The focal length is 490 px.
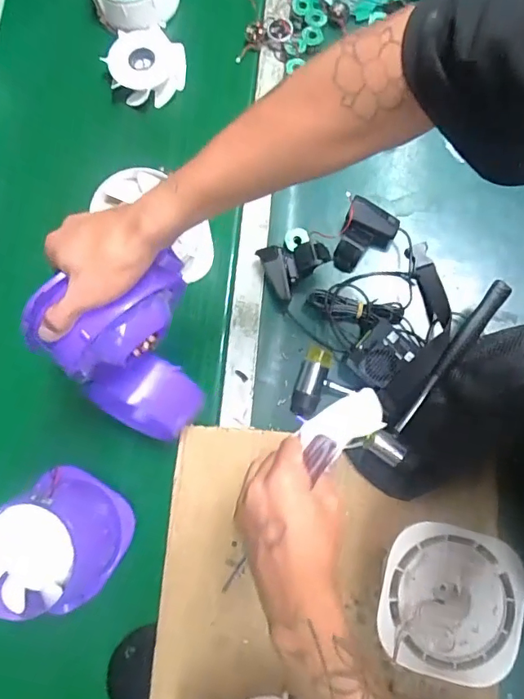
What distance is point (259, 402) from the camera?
24.97 inches

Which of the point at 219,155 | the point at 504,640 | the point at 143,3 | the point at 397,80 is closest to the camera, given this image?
the point at 397,80

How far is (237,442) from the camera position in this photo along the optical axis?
621 mm

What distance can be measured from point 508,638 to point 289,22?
0.82 m

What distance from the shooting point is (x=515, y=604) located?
480mm

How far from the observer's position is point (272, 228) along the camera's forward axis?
65.4cm

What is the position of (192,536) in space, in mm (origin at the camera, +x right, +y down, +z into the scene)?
(-82, 225, 614)

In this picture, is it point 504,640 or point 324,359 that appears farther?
point 324,359

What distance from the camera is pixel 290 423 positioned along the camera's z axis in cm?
62.6

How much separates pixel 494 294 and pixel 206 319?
374 mm

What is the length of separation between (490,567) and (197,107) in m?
0.77

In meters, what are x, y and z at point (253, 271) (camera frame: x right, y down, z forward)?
(-0.010, -0.108, 0.667)

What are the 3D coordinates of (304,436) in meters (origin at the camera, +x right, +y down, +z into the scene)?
(0.035, 0.069, 0.393)

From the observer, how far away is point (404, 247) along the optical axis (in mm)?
659

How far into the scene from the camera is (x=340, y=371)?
62.5 cm

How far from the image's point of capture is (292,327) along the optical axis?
2.122ft

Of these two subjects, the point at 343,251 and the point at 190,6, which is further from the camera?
the point at 190,6

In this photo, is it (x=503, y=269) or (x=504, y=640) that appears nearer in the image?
(x=504, y=640)

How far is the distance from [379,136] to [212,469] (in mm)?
446

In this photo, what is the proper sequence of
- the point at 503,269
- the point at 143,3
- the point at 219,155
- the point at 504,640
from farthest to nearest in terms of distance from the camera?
the point at 143,3, the point at 503,269, the point at 504,640, the point at 219,155

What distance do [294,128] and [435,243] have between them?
42.0 centimetres

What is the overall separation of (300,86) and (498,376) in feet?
1.33

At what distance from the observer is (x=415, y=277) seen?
25.04 inches
